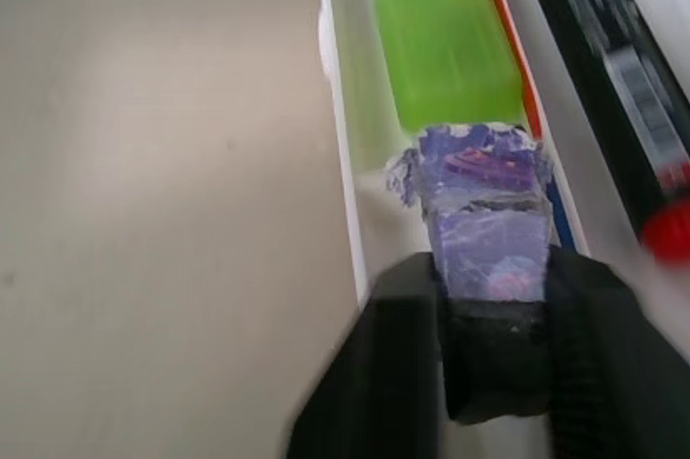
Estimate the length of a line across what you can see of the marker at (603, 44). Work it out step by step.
Real span ≈ 1.8 cm
Endpoints: (566, 64), (644, 23)
Span in pixels = √((644 - 566)² + (64 - 23)²) = 88 px
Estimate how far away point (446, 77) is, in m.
0.142
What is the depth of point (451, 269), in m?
0.092
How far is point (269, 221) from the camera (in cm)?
14.3
